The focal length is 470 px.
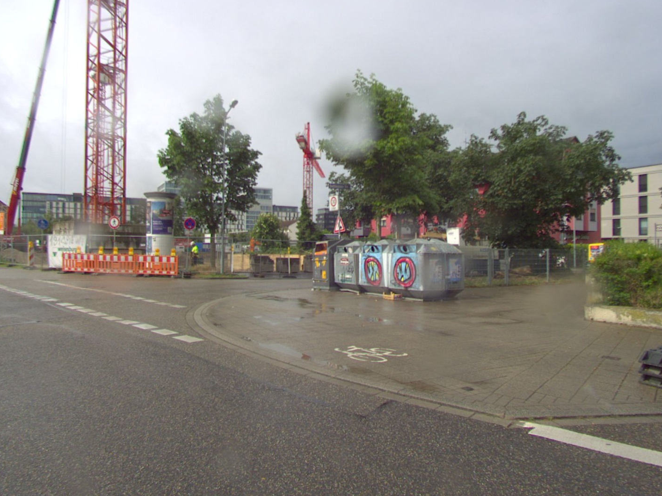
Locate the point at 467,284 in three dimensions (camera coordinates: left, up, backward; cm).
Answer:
(-373, -98, -1303)

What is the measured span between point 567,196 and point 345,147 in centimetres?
1065

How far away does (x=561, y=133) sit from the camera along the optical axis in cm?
2299

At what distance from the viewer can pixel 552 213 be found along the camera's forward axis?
21.8 metres

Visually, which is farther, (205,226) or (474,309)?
(205,226)

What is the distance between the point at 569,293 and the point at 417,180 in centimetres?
611

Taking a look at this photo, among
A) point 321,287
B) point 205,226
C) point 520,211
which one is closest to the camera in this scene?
point 321,287

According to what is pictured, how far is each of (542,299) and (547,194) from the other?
12.3m

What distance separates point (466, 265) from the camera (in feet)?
42.1

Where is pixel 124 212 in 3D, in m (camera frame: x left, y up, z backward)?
(14.10, 2.39, -31.08)

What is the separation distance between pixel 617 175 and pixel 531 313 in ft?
46.9

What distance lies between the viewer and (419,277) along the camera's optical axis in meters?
12.1

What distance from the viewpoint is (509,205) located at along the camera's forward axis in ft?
65.7

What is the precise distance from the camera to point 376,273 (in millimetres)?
13902

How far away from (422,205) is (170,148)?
43.1ft

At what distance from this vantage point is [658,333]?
803 centimetres

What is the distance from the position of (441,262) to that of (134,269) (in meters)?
16.5

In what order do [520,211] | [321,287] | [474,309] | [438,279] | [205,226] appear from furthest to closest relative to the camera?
[205,226]
[520,211]
[321,287]
[438,279]
[474,309]

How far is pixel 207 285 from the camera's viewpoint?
61.5ft

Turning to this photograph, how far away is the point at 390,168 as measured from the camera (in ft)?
62.2

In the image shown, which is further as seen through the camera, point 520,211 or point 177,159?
point 177,159

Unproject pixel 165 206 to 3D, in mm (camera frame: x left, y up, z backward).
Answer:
(8555, 2065, -23683)
